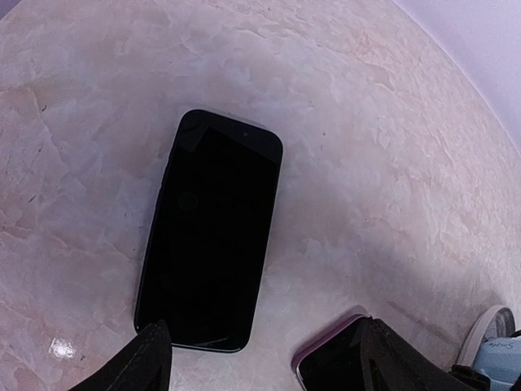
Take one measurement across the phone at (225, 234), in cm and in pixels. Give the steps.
Actual size ≈ 7.2 cm
Opposite edges: (153, 221), (267, 243)
Apparent size = √((267 − 153)² + (243 − 221)²) = 116 px
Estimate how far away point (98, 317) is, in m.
0.140
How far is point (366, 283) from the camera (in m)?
0.215
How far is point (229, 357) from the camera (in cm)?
16.5
